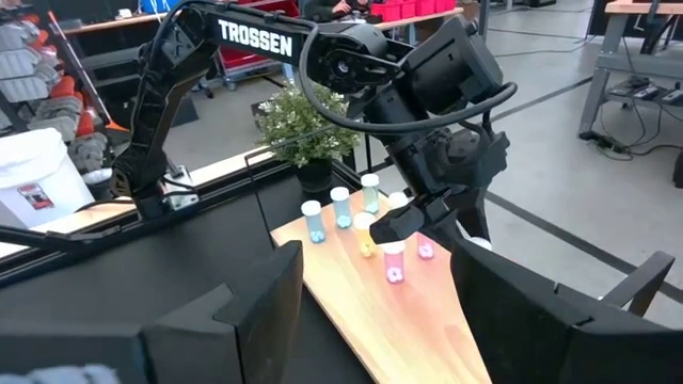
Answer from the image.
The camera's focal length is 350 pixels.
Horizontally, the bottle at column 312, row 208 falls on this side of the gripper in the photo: left
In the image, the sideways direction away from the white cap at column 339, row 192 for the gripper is right.
